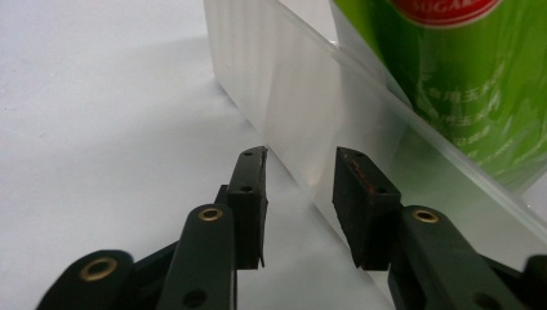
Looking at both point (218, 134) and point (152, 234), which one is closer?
point (152, 234)

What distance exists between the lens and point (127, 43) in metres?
0.232

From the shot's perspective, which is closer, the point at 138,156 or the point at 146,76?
the point at 138,156

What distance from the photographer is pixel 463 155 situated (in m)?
0.076

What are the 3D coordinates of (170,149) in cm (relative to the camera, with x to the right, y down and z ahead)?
(-6.3, -0.3, 17.3)

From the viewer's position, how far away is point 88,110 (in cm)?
18.3

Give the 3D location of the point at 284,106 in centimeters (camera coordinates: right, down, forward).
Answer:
(0.6, -2.4, 13.9)

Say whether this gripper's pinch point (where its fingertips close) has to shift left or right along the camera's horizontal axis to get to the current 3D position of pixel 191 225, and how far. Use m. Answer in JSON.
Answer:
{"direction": "left", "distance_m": 0.030}

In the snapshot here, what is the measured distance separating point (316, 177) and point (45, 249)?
5.23 inches

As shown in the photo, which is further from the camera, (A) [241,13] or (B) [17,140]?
(B) [17,140]

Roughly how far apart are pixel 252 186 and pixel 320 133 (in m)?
0.054

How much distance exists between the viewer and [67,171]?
0.507 ft

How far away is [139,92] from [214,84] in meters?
0.054

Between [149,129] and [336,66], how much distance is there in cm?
13.2

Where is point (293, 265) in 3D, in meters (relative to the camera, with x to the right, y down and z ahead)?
(0.011, 0.056, 0.140)

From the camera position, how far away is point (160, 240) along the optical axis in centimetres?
13.9

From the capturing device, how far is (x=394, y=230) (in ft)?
0.242

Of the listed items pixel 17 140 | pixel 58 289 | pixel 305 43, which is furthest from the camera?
pixel 17 140

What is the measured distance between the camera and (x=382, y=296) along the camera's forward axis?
136 millimetres

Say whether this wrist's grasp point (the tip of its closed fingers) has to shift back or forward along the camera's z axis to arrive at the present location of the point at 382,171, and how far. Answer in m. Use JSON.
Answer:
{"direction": "back", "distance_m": 0.028}

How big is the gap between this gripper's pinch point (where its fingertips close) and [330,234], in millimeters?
59

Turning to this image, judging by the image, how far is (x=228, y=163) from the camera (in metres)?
0.173

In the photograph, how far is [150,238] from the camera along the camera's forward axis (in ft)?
0.456

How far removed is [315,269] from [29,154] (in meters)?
0.172

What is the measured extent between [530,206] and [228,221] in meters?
0.218

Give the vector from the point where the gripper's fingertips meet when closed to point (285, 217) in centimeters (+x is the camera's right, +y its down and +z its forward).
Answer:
(-0.3, 2.8, 4.3)

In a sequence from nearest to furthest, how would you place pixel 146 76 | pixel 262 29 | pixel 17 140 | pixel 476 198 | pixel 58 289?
pixel 58 289 < pixel 476 198 < pixel 262 29 < pixel 17 140 < pixel 146 76
